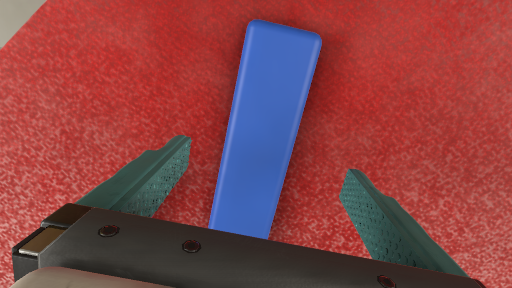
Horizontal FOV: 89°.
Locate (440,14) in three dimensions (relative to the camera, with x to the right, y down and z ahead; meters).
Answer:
(0.143, -0.101, 0.203)

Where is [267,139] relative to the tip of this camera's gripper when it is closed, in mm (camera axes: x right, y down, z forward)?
(2, -21, 35)

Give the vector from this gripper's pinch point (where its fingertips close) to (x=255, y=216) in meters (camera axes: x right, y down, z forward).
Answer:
(-0.008, 0.050, 0.057)

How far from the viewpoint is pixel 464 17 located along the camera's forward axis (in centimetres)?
20.3

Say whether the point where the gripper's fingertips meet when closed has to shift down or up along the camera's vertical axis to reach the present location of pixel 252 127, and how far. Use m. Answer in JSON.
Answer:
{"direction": "up", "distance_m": 0.031}

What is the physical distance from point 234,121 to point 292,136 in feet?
0.165

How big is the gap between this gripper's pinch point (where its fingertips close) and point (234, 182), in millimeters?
58

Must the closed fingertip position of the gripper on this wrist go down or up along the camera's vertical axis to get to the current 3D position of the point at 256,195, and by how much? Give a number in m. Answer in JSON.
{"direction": "down", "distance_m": 0.030}

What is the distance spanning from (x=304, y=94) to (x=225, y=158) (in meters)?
0.086

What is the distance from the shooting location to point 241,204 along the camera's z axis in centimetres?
23.9

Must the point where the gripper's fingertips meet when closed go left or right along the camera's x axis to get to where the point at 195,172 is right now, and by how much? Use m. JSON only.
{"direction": "left", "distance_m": 0.066}

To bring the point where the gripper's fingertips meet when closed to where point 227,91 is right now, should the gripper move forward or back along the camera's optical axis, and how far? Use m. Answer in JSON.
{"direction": "forward", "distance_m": 0.040}

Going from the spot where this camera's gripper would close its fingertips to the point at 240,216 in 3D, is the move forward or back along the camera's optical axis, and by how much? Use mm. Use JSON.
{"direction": "forward", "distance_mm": 58}

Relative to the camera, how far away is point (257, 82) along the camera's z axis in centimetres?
20.7

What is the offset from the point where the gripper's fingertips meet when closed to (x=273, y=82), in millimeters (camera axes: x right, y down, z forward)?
(6, -66, 21)

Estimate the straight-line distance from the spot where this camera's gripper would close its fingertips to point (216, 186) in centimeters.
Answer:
7.4

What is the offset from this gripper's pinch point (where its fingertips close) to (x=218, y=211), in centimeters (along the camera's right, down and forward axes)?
(-4.3, 4.6, 5.7)

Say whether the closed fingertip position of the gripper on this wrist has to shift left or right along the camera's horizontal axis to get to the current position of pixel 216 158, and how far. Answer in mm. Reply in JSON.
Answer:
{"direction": "left", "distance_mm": 45}

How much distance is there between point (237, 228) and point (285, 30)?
0.582 ft

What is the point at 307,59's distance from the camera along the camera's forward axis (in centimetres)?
20.0
